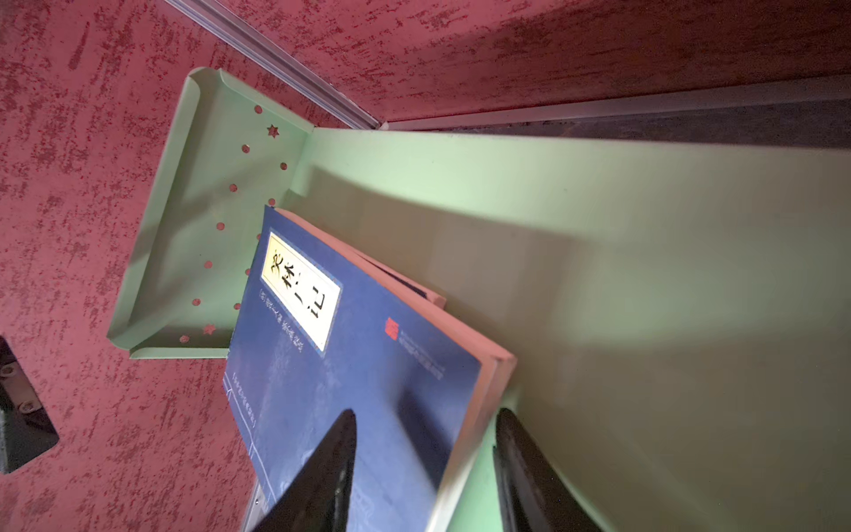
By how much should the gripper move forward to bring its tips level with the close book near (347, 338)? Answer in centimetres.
4 centimetres
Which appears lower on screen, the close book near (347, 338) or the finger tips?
the finger tips
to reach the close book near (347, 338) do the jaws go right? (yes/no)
no
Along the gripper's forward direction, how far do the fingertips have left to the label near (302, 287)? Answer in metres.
0.07 metres
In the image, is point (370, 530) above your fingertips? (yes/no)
no
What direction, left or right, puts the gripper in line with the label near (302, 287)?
left
